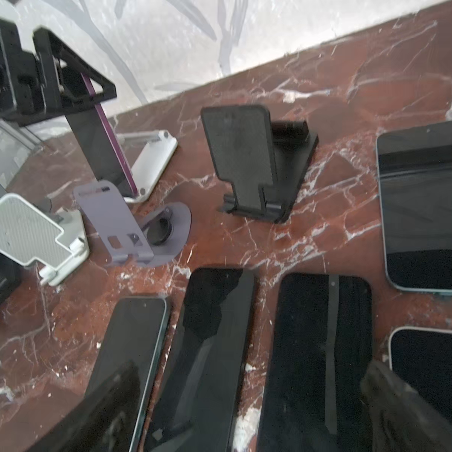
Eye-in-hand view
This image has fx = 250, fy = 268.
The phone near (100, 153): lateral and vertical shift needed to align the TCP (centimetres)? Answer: To face the phone near (100, 153) head-on, the hand should translate 18.1 cm to the left and 2.3 cm up.
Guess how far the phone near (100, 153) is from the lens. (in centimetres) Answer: The phone near (100, 153) has a depth from the camera of 31.7 cm.
